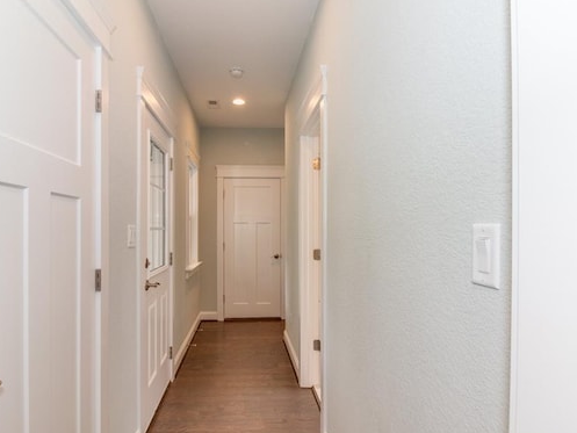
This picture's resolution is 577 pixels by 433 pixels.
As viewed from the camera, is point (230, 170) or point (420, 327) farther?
point (230, 170)

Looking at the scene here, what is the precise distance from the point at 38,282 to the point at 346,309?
1166 millimetres

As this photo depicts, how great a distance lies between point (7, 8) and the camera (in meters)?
0.86

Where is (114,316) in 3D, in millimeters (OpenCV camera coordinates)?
(-808, 462, 1558)

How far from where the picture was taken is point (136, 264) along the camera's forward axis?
1.85 meters

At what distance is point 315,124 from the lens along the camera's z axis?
254cm

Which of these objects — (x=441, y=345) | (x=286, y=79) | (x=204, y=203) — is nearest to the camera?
(x=441, y=345)

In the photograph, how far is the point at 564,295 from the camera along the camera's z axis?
48cm

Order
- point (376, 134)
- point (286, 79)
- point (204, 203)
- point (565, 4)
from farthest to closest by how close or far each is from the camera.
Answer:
point (204, 203) > point (286, 79) > point (376, 134) > point (565, 4)

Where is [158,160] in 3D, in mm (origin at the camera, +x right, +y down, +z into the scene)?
(-958, -407, 2526)

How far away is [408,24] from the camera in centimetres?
101

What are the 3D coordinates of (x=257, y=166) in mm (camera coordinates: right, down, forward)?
(-454, -695, 4939)

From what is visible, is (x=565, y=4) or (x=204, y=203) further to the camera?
(x=204, y=203)

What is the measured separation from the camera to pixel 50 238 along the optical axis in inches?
41.5

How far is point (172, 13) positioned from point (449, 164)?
2.12 meters

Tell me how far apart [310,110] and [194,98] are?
1.83 m

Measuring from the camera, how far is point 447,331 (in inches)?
31.8

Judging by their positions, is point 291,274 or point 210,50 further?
point 291,274

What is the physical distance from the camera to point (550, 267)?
1.66 ft

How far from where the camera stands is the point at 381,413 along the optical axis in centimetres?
117

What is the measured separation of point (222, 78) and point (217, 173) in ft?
5.96

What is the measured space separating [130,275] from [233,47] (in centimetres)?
186

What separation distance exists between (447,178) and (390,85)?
1.46ft
